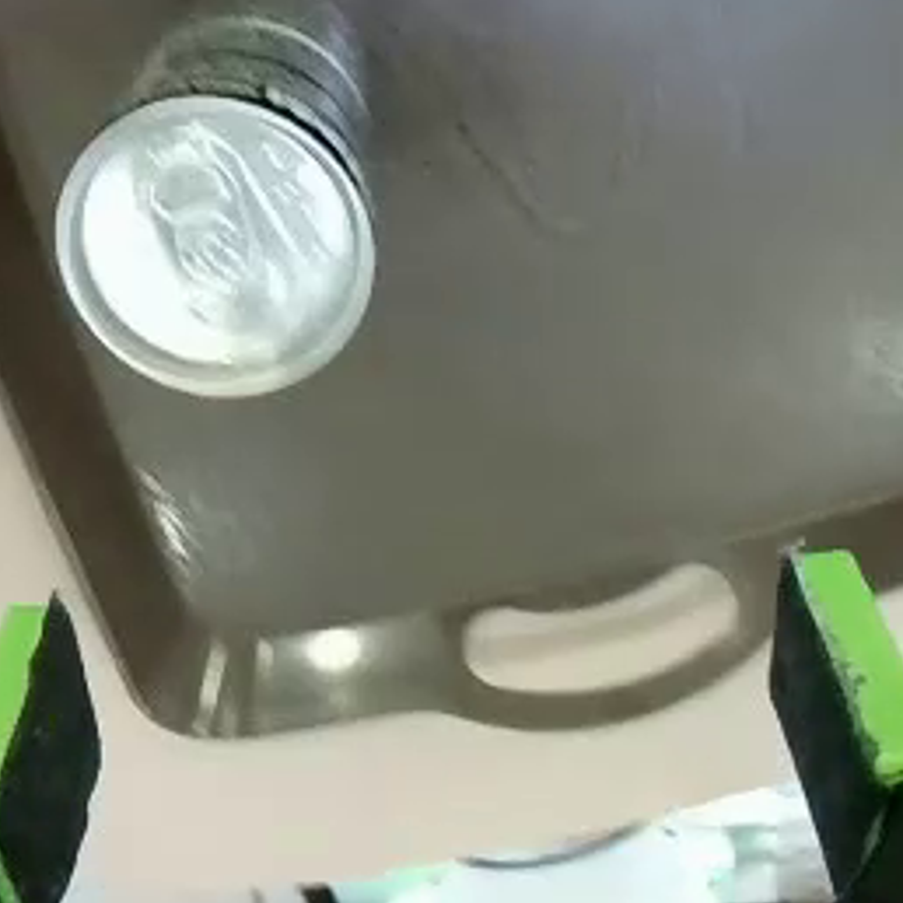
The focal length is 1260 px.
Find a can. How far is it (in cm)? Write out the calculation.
Pixel: (215, 225)
Edges: (64, 190), (362, 190)
Size in pixels = 362 − 64 = 298 px
Actual size ≈ 4.9 cm
Depth = focal length × actual size ÷ size in pixels = 1260 × 4.9 ÷ 298 = 20.7 cm
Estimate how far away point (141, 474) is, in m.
0.365
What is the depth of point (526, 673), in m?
0.378
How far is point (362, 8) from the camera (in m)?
0.310
